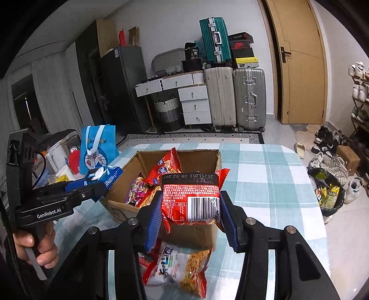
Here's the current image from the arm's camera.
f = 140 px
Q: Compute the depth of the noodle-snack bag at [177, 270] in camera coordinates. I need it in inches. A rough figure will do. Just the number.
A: 6
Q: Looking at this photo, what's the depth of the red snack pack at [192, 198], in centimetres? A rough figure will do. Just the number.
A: 11
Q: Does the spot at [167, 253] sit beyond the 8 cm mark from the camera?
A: yep
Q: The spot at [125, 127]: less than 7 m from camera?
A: yep
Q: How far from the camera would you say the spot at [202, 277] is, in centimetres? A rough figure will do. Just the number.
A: 16
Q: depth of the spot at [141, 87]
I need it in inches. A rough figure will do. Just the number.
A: 83
